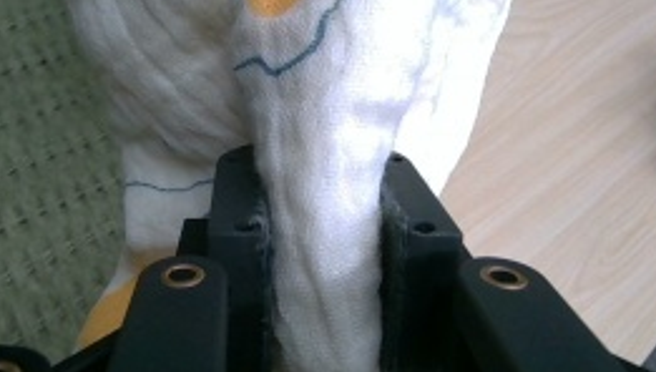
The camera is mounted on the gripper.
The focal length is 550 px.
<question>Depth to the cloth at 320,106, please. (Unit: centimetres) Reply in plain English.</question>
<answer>Along the camera's viewing axis, the cloth at 320,106 is 8.3 cm out.</answer>
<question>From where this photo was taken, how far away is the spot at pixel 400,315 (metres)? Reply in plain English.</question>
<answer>From the viewpoint of this photo, the spot at pixel 400,315 is 0.082 m away.</answer>
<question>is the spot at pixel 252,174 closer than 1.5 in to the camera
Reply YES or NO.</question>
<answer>NO</answer>
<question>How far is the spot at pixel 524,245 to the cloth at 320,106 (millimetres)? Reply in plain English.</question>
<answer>The distance from the spot at pixel 524,245 to the cloth at 320,106 is 354 mm.</answer>
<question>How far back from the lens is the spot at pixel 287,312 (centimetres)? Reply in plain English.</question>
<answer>Along the camera's viewing axis, the spot at pixel 287,312 is 8.6 cm out.</answer>
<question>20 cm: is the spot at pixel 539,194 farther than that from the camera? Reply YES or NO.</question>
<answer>YES</answer>
